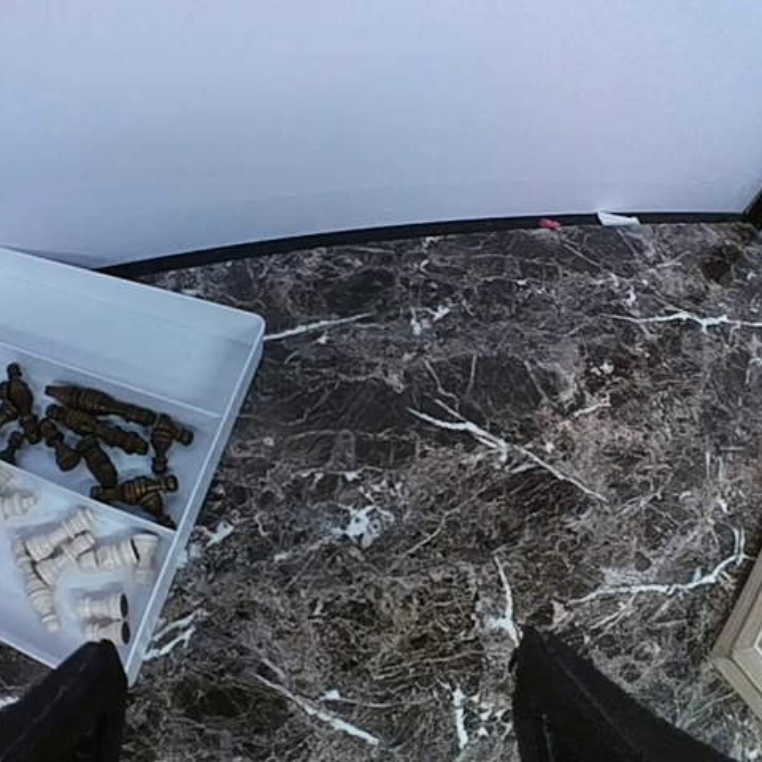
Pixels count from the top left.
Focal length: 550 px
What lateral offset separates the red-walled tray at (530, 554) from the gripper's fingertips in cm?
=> Not in this picture.
